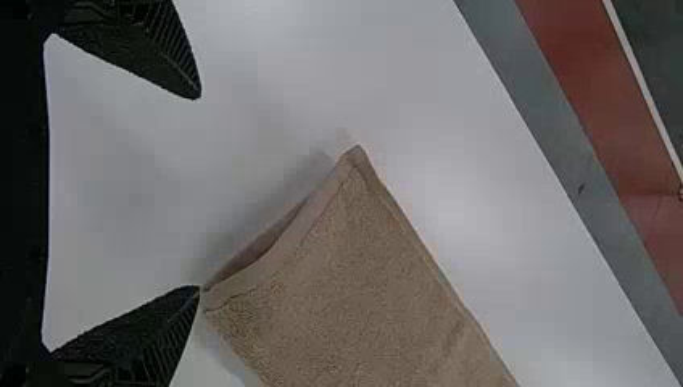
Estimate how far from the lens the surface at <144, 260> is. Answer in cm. around 21.6 centimetres
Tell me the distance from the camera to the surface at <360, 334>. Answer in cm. around 28.9 centimetres
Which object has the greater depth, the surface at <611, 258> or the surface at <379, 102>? the surface at <611, 258>
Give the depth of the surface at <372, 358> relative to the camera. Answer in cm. around 29.5 centimetres
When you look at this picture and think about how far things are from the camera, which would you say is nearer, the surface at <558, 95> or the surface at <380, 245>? the surface at <380, 245>
